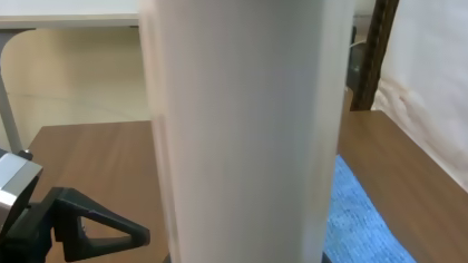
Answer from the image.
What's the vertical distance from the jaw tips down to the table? Approx. 328mm
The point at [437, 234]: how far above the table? Approx. 0mm
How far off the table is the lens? Approx. 403mm
